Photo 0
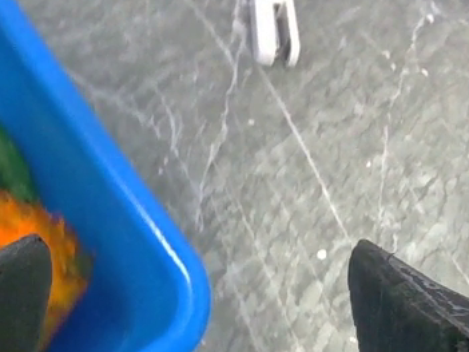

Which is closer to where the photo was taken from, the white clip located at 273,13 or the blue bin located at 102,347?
the blue bin
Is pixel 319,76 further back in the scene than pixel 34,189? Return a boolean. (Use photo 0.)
true
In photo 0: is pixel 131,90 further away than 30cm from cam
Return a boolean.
true
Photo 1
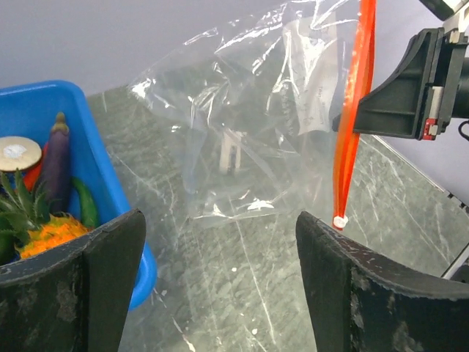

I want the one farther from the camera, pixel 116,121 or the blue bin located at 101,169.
pixel 116,121
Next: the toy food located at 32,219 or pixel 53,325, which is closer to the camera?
pixel 53,325
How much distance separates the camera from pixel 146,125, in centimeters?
65.5cm
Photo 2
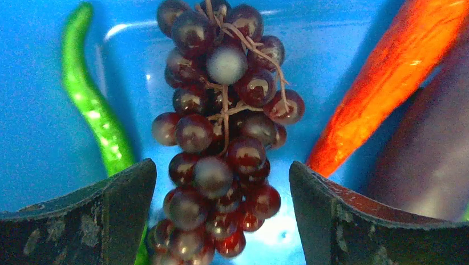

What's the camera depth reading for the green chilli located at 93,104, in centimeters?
14.9cm
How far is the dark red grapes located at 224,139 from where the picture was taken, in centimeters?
12.7cm
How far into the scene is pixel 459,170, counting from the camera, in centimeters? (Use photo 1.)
69.5cm
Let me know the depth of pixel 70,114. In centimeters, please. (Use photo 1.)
52.1cm
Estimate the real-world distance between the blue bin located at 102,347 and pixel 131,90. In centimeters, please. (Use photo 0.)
22.1cm
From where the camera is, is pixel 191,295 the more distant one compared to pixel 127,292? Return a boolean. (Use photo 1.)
true
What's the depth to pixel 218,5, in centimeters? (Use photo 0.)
56.5cm
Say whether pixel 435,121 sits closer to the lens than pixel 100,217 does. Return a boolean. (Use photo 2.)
false
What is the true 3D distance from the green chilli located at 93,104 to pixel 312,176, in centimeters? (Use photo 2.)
13.3cm
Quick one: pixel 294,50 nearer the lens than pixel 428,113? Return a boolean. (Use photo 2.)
false
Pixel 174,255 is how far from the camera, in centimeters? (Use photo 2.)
13.9cm
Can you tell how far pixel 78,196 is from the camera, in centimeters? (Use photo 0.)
38.3cm
